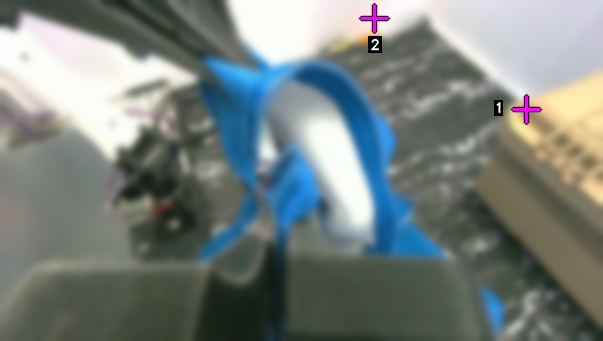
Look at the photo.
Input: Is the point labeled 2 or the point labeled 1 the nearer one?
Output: point labeled 1
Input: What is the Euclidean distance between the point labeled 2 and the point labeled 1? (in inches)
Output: 22.6
